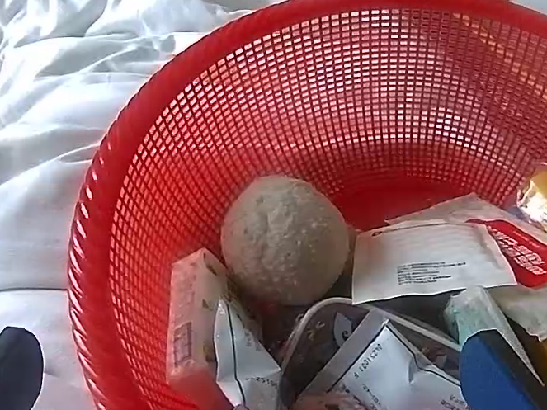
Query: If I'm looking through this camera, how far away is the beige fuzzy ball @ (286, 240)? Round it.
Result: roughly 0.23 m
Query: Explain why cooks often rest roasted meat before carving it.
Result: Resting lets the juices settle back into the meat, so less is lost when it is cut.
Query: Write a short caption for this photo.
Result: A red mesh basket holds a round ball and an assortment of packets.
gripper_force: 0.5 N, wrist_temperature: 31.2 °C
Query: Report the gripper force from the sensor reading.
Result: The gripper force is 0.5 N.
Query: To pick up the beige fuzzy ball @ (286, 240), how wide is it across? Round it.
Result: roughly 0.06 m
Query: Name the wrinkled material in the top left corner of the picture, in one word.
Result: Fabric
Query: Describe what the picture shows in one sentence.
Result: A red plastic basket on white, wrinkled cloth contains a rough, beige-grey ball, a small box and several printed packets.
